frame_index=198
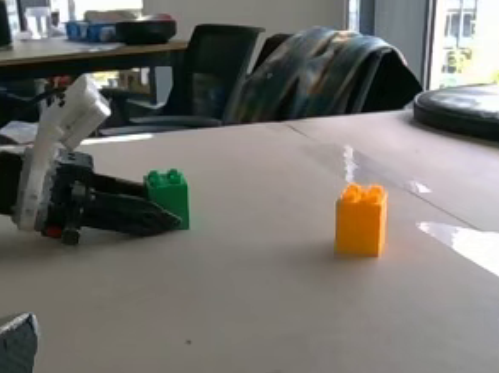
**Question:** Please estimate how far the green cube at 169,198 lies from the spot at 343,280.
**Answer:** approximately 0.156 meters

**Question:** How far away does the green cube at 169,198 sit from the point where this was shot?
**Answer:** approximately 0.504 meters

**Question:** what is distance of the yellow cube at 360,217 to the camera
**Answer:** approximately 0.440 meters

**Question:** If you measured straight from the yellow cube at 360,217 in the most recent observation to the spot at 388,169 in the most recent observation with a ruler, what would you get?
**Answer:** approximately 0.212 meters

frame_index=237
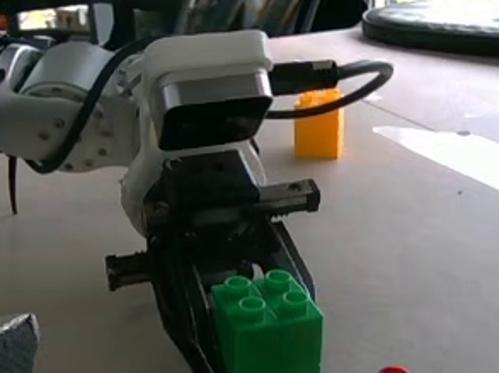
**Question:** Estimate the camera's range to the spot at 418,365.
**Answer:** approximately 0.245 meters

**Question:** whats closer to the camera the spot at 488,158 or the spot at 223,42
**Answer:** the spot at 223,42

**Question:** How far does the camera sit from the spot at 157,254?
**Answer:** approximately 0.267 meters

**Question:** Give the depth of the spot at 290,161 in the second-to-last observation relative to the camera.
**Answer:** approximately 0.685 meters

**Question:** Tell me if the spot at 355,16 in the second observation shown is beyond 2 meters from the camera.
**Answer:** no

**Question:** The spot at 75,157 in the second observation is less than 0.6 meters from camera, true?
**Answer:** yes

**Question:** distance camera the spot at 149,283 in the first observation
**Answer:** approximately 0.417 meters

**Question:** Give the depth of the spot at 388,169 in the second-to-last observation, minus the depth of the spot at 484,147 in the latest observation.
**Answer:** 0.185 meters

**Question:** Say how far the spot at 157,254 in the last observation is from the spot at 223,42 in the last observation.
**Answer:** approximately 0.086 meters

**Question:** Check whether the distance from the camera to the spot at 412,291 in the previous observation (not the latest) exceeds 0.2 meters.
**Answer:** yes

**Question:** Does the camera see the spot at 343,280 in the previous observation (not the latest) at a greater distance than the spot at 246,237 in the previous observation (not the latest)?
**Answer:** no

